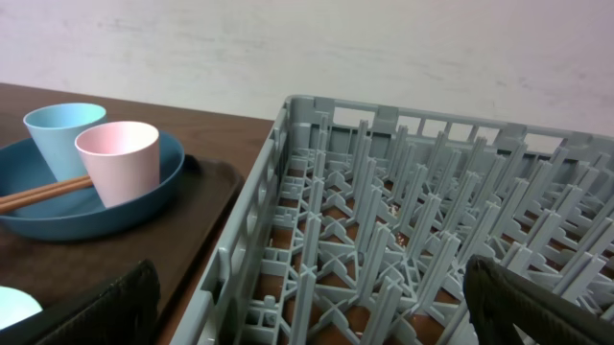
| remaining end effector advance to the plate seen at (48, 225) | 6.0 inches |
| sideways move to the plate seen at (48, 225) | Left 8.8 inches |
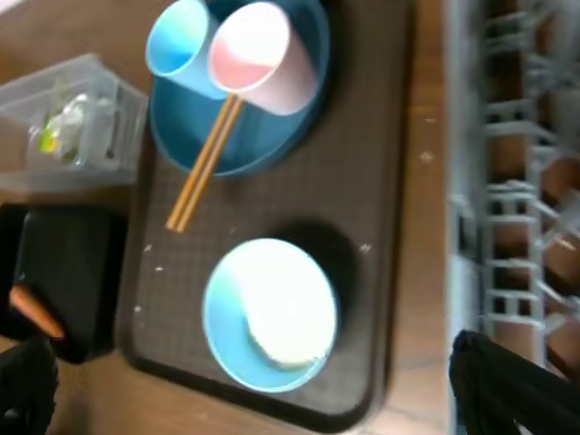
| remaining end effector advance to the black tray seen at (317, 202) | 10.5 inches |
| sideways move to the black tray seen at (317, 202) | Right 2.5 inches |
